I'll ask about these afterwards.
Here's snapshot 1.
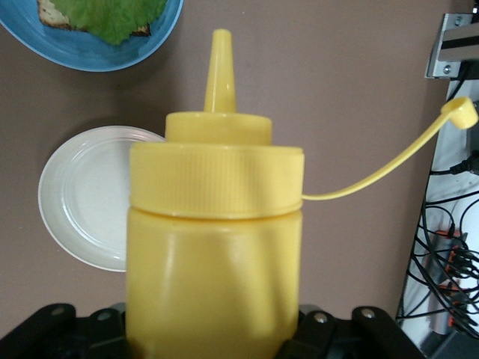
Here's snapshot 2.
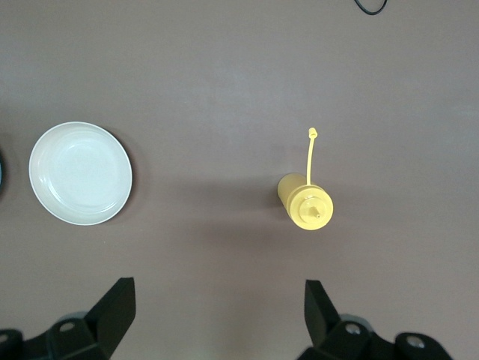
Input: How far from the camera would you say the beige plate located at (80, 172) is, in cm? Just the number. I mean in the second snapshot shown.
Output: 56.5
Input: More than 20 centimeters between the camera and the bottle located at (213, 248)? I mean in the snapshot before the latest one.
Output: No.
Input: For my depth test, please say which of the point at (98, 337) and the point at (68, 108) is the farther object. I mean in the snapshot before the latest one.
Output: point at (68, 108)
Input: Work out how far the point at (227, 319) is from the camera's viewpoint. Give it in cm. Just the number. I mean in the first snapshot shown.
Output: 8.2
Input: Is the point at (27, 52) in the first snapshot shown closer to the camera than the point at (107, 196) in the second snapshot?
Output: Yes.
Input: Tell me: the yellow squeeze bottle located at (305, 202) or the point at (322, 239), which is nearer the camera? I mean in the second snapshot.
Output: yellow squeeze bottle located at (305, 202)
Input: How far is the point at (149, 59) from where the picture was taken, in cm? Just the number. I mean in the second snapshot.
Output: 53.7
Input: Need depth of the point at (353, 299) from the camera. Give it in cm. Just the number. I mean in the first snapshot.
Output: 53.0
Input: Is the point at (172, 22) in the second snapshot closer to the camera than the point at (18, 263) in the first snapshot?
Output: No.
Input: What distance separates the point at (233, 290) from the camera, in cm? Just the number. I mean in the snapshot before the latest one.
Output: 8.2
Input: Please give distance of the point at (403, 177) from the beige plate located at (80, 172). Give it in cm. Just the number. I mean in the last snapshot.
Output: 63.1
